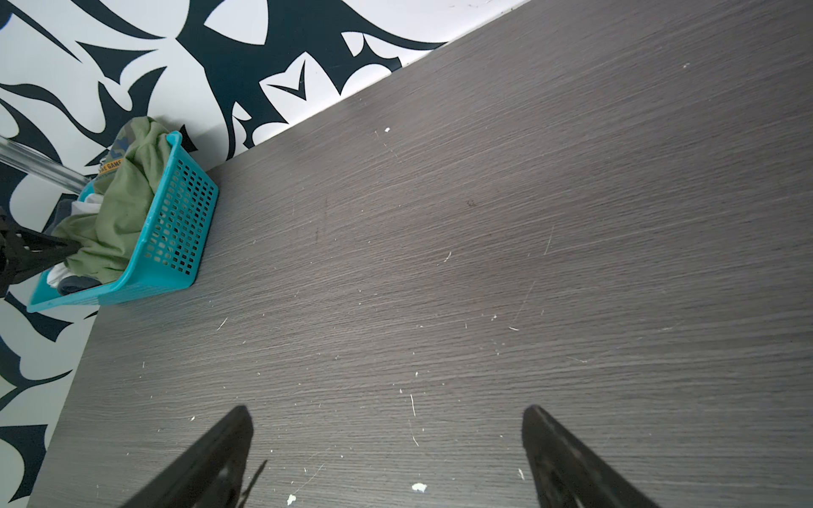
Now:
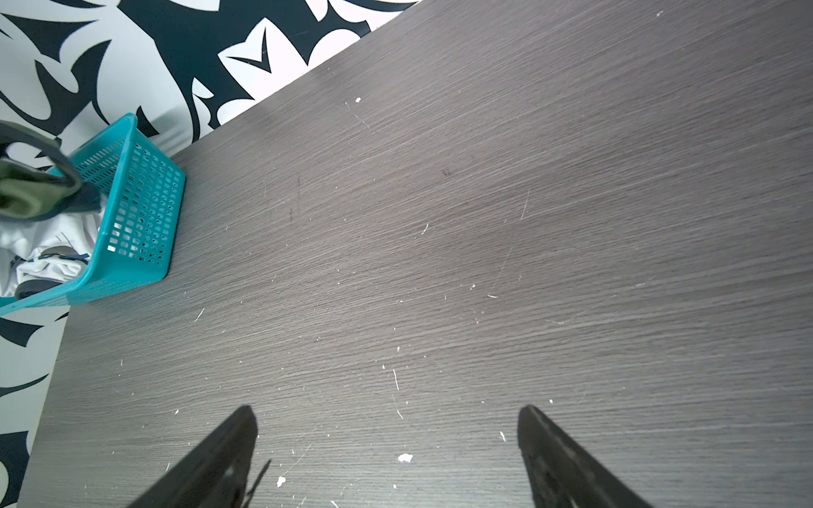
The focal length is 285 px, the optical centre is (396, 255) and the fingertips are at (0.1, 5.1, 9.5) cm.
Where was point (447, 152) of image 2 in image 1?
[472, 184]
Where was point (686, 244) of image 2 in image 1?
[715, 291]
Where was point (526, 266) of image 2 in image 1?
[549, 301]
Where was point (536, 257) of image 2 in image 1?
[559, 293]
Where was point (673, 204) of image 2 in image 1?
[702, 250]
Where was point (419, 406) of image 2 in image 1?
[436, 435]
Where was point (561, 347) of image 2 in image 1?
[583, 386]
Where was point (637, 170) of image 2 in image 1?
[664, 214]
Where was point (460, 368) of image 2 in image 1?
[479, 398]
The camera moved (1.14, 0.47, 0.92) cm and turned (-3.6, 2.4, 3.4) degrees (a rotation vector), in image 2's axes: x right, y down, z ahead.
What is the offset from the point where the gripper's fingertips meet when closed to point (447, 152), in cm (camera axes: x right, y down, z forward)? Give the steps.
Match in image 1: (472, 184)
Lens distortion: small
Without the rotation = (472, 184) rotated by (3.6, -2.4, -3.4) degrees = (456, 161)
Shift in x = 456 − 447 = 9 px, too small to triangulate
Depth ≈ 30.1 cm
Right of the camera ≈ 5.4 cm
Down from the camera ≈ -10.1 cm
Offset = (right, down, depth) − fingertips = (5.4, -10.1, 30.1) − (0.1, 5.1, 9.5) = (5.3, -15.2, 20.6) cm
Would closing now pinch that exact spot? no
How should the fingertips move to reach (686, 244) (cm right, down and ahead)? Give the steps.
Match in image 1: (715, 291)
Lens distortion: small, but non-square pixels can throw off triangulation
Depth ≈ 19.5 cm
Right of the camera = (x − centre x) × depth / focal length = (686 − 396) × 19.5 / 285 = 19.8 cm
Down from the camera = (y − centre y) × depth / focal length = (244 − 255) × 19.5 / 285 = -0.8 cm
Offset = (right, down, depth) − fingertips = (19.8, -0.8, 19.5) − (0.1, 5.1, 9.5) = (19.7, -5.9, 10.0) cm
Would closing now pinch that exact spot? no
